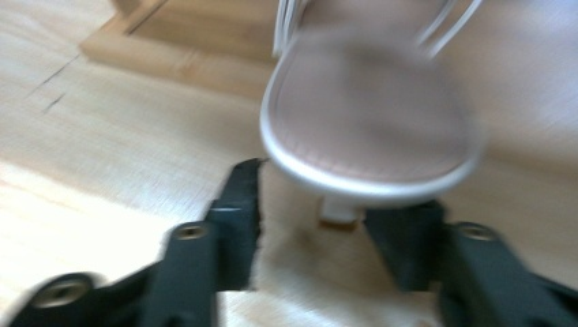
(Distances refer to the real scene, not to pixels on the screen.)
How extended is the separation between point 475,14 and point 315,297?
189 millimetres

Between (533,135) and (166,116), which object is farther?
(166,116)

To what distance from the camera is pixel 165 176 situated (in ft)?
0.45

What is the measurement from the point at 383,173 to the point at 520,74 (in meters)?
0.13

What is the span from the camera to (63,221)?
12.7 cm

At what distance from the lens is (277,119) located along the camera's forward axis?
0.296 ft

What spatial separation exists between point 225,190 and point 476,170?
0.11 meters

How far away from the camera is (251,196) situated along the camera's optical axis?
77 millimetres

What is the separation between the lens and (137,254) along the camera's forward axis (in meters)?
0.12

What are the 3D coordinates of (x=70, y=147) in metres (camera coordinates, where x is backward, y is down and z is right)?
(-0.149, -0.008, -0.111)

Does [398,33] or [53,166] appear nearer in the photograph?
[53,166]

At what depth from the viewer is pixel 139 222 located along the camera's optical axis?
0.408ft

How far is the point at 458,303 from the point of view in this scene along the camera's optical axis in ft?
0.21

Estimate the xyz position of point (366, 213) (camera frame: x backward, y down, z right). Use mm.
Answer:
(-104, 17, 28)

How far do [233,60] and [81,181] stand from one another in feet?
0.32

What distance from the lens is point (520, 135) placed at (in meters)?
0.13

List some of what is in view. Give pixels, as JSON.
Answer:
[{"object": "white sandal", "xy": [368, 123]}]

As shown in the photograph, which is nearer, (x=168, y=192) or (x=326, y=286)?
(x=326, y=286)
